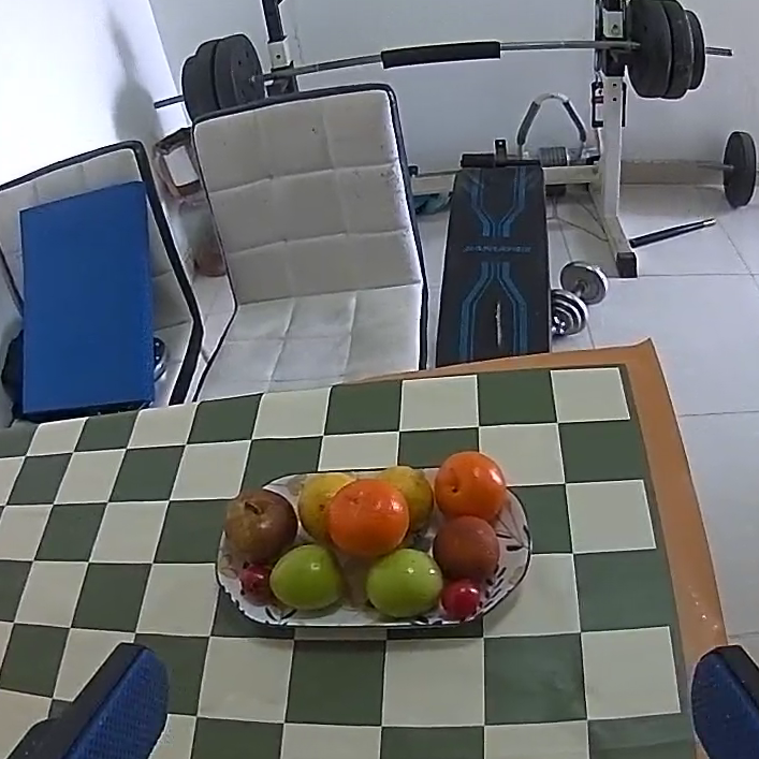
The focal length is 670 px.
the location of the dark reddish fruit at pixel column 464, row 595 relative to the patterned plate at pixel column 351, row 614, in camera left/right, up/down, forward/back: 90 mm right, 22 mm up and 29 mm back
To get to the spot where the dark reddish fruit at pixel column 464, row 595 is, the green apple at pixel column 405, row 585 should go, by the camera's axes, 45 mm right, 8 mm down and 2 mm forward.
